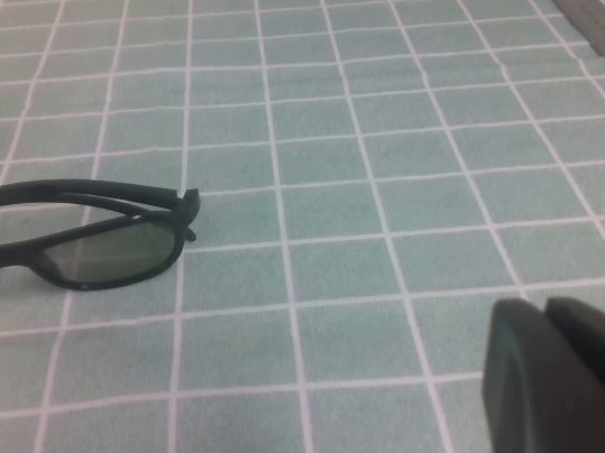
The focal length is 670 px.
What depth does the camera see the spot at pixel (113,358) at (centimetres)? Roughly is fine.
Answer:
26 cm
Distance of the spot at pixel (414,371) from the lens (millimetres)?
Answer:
260 mm
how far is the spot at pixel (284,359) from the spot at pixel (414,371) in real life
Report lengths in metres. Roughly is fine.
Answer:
0.05 m
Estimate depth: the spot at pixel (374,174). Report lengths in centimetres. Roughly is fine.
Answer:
35 cm
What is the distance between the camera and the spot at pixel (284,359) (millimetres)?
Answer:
264 mm
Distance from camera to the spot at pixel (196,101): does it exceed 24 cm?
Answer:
yes
